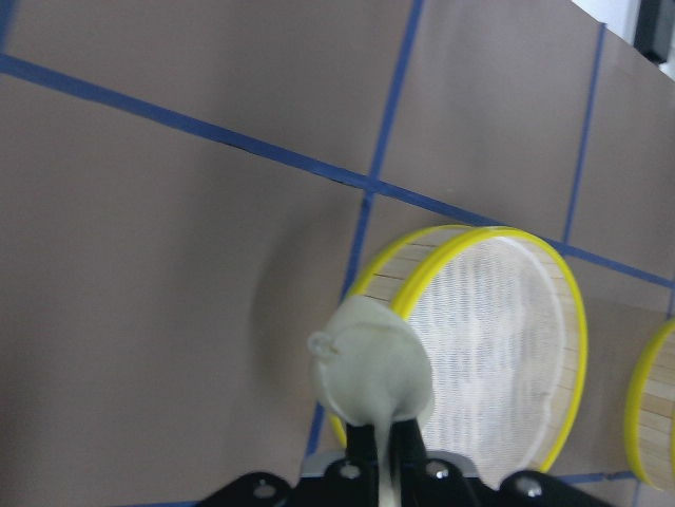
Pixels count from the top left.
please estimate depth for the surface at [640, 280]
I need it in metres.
I'd estimate 0.574 m.
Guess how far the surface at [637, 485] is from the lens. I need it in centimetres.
Somewhere near 60.5 cm.
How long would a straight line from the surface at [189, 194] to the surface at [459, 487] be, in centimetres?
I get 24.5 cm.
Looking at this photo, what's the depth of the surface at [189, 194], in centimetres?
It's roughly 30.2 cm from the lens.
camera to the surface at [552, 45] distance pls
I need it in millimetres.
Close to 465 mm.
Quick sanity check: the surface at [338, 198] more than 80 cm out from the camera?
No
